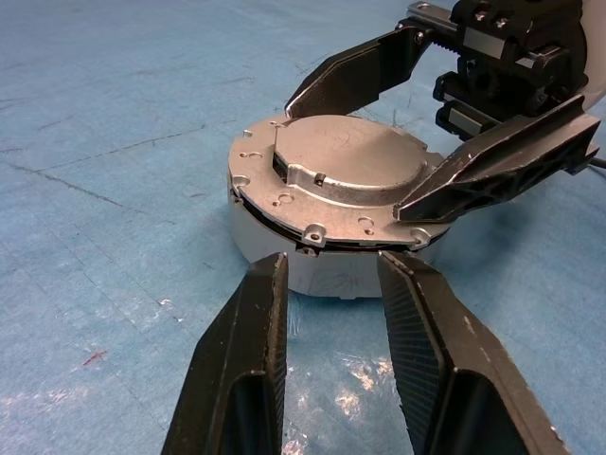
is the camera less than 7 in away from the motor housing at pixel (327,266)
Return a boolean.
true
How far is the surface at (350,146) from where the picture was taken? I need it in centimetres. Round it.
15 cm
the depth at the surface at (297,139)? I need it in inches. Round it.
6 in
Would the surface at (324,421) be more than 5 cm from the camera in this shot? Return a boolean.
true
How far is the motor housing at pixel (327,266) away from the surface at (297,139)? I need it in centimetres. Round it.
5 cm
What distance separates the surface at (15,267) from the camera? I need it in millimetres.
145 mm
